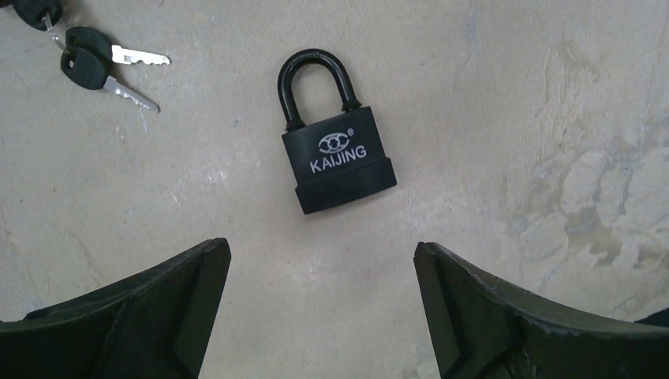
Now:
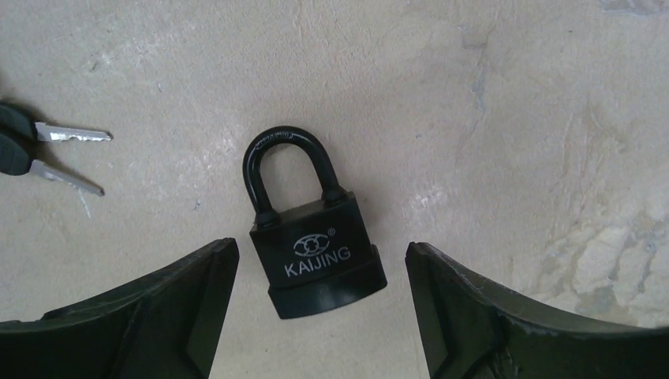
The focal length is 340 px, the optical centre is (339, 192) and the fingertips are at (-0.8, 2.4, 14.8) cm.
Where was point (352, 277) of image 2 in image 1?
[368, 170]
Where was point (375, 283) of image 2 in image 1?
[388, 179]
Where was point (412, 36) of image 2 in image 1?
out of view
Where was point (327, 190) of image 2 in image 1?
[346, 102]
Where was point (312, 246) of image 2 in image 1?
[334, 144]
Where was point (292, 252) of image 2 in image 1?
[317, 149]
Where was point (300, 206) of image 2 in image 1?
[323, 121]
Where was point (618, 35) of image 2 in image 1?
out of view
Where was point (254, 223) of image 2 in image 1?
[285, 131]
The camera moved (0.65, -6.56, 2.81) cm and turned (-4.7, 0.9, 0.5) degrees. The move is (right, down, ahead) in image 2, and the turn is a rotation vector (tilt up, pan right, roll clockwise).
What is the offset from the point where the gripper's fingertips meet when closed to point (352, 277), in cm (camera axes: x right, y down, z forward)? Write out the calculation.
Match in image 1: (368, 170)
Lens distortion: small
With the camera's turn undone = (368, 170) rotated by (4.7, -0.9, -0.5) degrees = (363, 142)
Disparity in y = 142 - 277 = -135 px
Pixels from centre = 142 - 192 = -50 px
Depth = (focal length · move down - pixels from centre · move ahead) / disparity = (340 · (-6.56) - (-50) · 2.81) / (-135) = (-2230.4 - (-140.5)) / (-135) = -2089.9 / (-135) = 15.5 cm
Right of the camera = (x - centre x) · depth / focal length = (352 - 339) · 15.5 / 340 = 0.6 cm
Down from the camera = (y - centre y) · depth / focal length = (277 - 192) · 15.5 / 340 = 3.9 cm
From the fingertips = (right, down, depth) - fingertips = (0.6, 3.9, 15.5) - (-0.8, 2.4, 14.8) = (1.4, 1.5, 0.7) cm
Between the fingers? maybe
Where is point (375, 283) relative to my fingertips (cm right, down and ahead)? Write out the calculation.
Match in image 1: (388, 179)
Lens distortion: small
With the camera's turn undone = (388, 179) rotated by (4.7, -0.9, -0.5) degrees = (383, 151)
Disparity in y = 151 - 283 = -132 px
Pixels from centre = 151 - 192 = -41 px
Depth = (focal length · move down - pixels from centre · move ahead) / disparity = (340 · (-6.56) - (-41) · 2.81) / (-132) = (-2230.4 - (-115.21)) / (-132) = -2115.19 / (-132) = 16.0 cm
Right of the camera = (x - centre x) · depth / focal length = (375 - 339) · 16.0 / 340 = 1.7 cm
Down from the camera = (y - centre y) · depth / focal length = (283 - 192) · 16.0 / 340 = 4.3 cm
From the fingertips = (right, down, depth) - fingertips = (1.7, 4.3, 16.0) - (-0.8, 2.4, 14.8) = (2.5, 1.9, 1.2) cm
Between the fingers? no
